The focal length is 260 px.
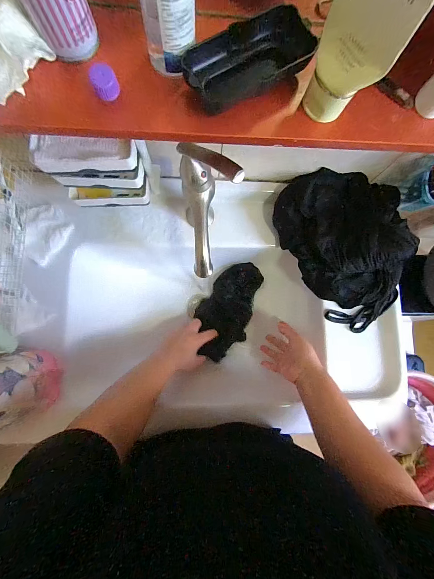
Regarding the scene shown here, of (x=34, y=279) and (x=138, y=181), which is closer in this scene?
(x=138, y=181)

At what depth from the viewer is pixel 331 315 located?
19.73 inches

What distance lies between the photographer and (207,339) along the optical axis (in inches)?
21.78

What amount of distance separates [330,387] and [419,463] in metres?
0.69

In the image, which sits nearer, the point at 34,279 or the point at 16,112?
the point at 16,112

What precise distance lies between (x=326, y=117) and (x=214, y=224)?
0.31 meters

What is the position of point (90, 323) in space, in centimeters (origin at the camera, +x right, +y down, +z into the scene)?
(-25.0, 6.7, 51.7)

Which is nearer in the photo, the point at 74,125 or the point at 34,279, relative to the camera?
the point at 74,125

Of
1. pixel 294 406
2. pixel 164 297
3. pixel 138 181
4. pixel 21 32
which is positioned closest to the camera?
pixel 21 32

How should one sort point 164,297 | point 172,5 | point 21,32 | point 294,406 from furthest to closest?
point 164,297 → point 294,406 → point 21,32 → point 172,5

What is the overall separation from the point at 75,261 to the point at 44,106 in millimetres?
316

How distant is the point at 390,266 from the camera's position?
1.470ft

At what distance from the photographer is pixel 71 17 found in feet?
0.64

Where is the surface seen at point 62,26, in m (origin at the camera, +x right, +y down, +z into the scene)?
(-0.115, -0.196, 0.197)

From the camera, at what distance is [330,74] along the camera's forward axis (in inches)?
7.92

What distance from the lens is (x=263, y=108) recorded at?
0.25 metres

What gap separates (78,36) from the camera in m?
0.21

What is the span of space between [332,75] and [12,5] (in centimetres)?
24.3

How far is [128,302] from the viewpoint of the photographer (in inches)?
22.59

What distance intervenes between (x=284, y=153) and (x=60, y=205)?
42.8cm

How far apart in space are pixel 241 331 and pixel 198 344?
11.5cm

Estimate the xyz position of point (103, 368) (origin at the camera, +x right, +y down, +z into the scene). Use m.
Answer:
(-0.229, 0.160, 0.527)

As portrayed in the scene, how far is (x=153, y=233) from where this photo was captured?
19.81 inches
